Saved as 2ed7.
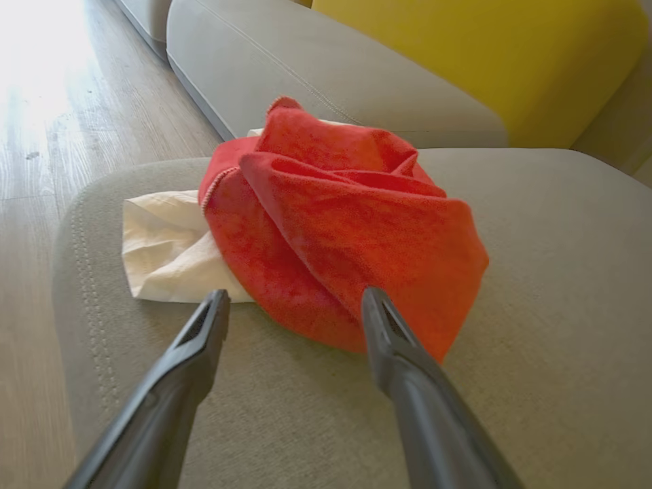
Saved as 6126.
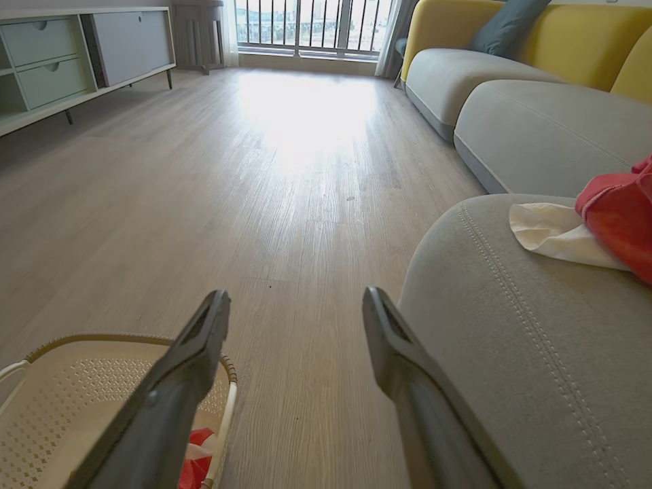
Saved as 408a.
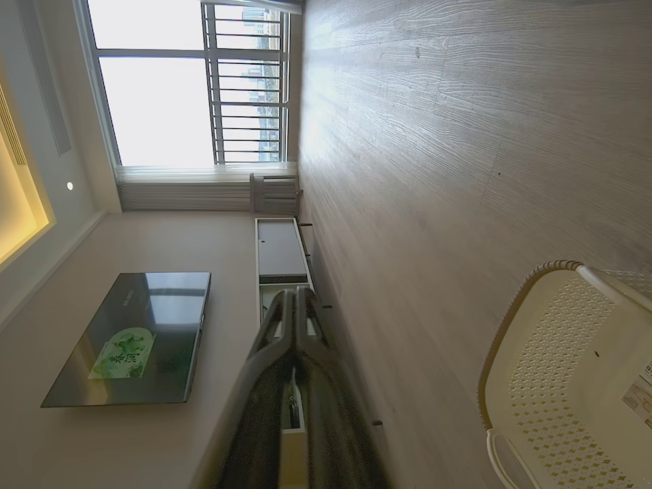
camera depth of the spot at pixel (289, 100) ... 358.8 centimeters
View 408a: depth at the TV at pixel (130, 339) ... 203.0 centimeters
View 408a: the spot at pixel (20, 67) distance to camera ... 274.1 centimeters
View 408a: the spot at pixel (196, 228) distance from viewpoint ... 350.2 centimeters
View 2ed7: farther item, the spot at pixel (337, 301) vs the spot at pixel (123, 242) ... The spot at pixel (123, 242)
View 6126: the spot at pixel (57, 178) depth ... 113.8 centimeters
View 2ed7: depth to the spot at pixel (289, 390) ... 17.8 centimeters
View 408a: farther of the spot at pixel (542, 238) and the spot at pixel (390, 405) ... The spot at pixel (390, 405)
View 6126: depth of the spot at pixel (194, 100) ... 216.6 centimeters
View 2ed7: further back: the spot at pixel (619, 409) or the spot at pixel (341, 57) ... The spot at pixel (341, 57)
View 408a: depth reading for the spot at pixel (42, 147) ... 298.4 centimeters
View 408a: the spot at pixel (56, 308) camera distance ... 238.0 centimeters
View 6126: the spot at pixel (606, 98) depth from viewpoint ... 116.6 centimeters
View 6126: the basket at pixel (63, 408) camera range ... 44.2 centimeters
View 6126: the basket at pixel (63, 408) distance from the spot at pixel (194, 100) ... 216.5 centimeters
